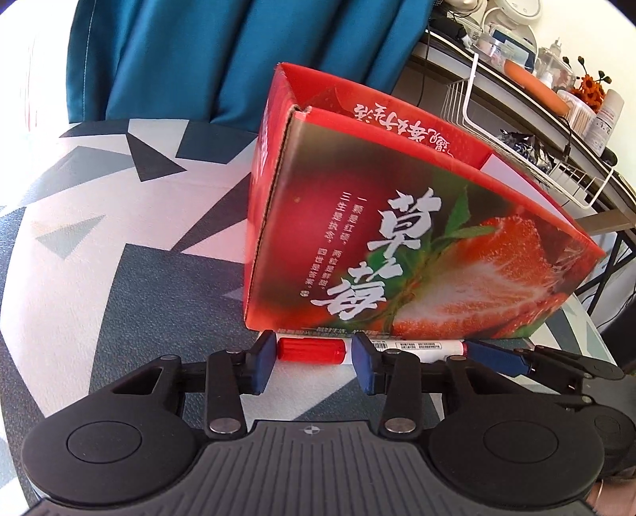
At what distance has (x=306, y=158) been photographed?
4.08 inches

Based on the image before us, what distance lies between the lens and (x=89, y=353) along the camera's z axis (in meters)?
0.123

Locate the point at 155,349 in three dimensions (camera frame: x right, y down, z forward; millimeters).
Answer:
(-86, 45, 142)

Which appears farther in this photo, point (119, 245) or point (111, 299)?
point (119, 245)

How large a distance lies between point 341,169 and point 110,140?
34.1 centimetres

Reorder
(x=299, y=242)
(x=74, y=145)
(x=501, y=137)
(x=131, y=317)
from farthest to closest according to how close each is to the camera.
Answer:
(x=501, y=137) → (x=74, y=145) → (x=131, y=317) → (x=299, y=242)

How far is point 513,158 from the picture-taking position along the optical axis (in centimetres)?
37.8

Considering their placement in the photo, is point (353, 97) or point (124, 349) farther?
point (353, 97)

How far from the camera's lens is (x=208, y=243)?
21.5cm

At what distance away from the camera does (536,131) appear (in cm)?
39.2

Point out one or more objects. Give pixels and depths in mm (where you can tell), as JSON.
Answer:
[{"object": "strawberry box", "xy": [417, 247], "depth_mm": 139}, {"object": "marker", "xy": [412, 347]}, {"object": "patterned worktop", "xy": [119, 237], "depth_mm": 188}]

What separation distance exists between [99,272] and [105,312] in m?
0.035

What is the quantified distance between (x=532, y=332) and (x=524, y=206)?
0.199 meters

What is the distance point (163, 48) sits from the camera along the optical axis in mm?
254

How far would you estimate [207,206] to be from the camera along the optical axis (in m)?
0.248

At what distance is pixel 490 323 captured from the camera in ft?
0.688

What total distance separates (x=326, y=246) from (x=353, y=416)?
97 mm

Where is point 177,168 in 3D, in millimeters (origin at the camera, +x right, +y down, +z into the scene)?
(-142, -105, 278)
